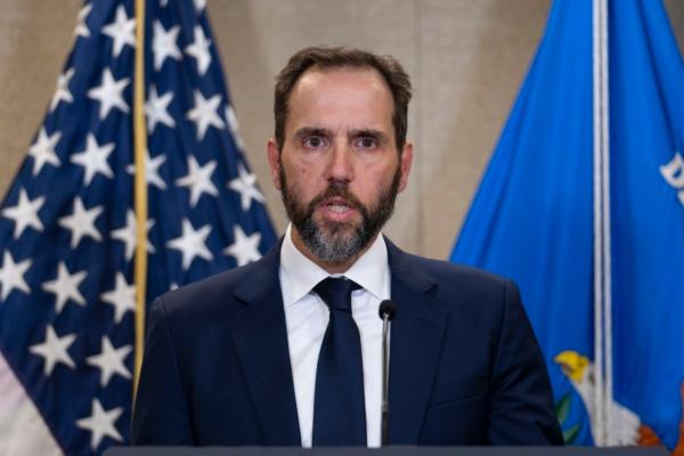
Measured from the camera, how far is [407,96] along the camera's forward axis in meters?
4.11

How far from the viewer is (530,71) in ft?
20.3

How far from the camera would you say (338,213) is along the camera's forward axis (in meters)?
3.71

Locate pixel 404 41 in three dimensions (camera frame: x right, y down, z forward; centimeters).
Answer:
(23, -70, 744)

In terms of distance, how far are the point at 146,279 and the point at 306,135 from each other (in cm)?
258

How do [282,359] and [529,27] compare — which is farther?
[529,27]

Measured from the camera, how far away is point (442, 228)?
741cm

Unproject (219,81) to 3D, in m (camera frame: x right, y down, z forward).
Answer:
(-0.41, -0.49, 6.54)

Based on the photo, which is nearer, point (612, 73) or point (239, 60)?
point (612, 73)

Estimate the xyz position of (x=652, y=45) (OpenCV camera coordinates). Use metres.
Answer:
(0.95, -0.56, 6.04)

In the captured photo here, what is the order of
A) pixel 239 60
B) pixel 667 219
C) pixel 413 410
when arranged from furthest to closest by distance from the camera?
pixel 239 60
pixel 667 219
pixel 413 410

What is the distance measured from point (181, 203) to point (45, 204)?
445mm

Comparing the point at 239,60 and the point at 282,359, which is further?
the point at 239,60

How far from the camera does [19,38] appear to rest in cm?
725

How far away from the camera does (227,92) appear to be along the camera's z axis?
6508 mm

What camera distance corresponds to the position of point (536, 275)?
6.00m

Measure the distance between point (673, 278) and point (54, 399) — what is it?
1.92 metres

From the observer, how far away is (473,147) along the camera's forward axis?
746 centimetres

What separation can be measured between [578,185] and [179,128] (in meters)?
1.32

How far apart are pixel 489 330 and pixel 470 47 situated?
12.3ft

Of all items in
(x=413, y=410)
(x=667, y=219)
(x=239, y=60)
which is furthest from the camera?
(x=239, y=60)

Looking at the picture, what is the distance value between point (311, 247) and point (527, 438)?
22.2 inches

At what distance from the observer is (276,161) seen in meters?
4.07
